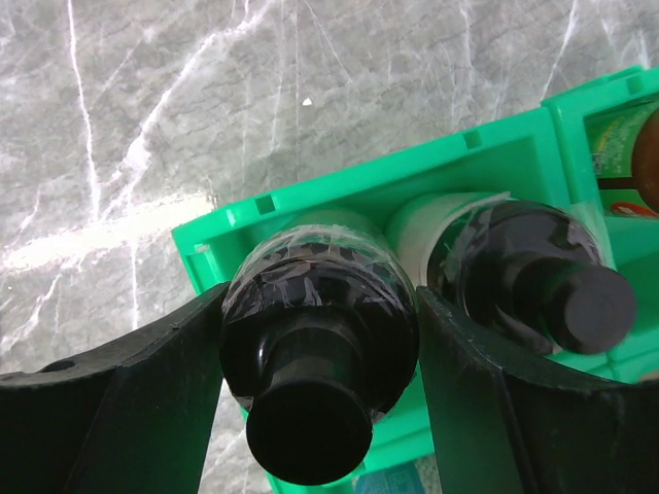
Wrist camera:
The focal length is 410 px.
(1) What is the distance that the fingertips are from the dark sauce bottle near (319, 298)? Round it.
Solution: 4 centimeters.
